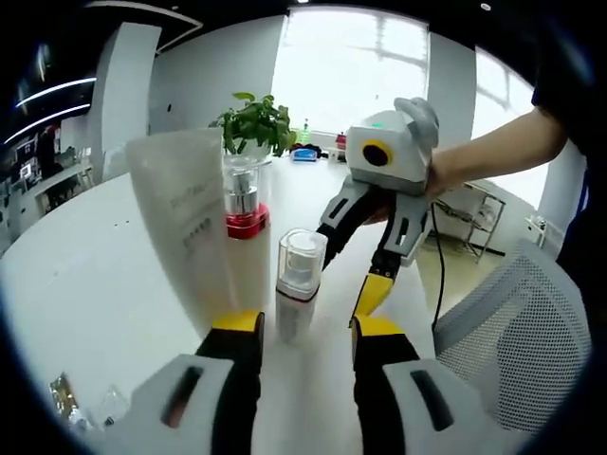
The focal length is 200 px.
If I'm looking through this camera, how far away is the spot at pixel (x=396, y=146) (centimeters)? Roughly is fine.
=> 13
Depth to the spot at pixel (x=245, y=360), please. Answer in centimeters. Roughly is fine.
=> 7
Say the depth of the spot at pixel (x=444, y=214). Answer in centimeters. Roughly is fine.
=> 200
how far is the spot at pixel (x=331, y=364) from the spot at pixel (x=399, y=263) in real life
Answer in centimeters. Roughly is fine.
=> 12
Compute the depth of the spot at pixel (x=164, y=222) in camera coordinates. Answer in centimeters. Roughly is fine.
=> 6
